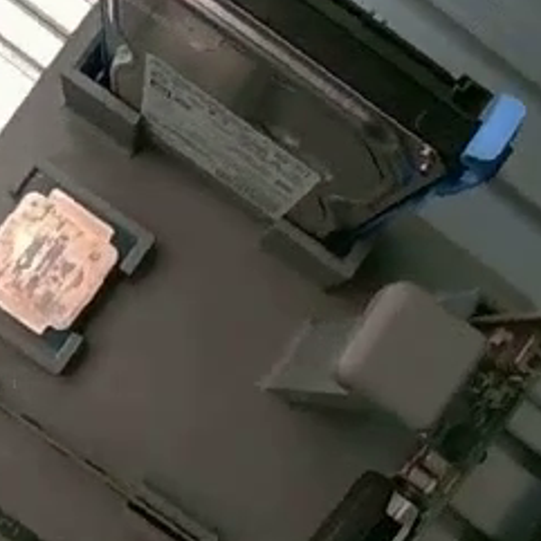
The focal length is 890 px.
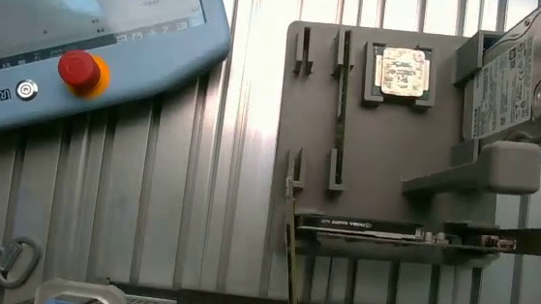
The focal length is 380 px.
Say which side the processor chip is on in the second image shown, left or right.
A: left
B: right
B
